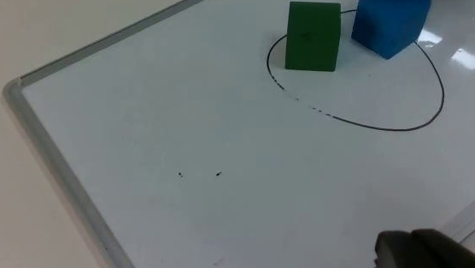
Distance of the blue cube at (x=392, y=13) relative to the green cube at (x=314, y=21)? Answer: ~2.9 inches.
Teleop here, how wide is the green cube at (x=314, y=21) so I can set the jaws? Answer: ~1.9 inches.
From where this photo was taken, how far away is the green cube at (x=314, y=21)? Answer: ~19.8 inches.
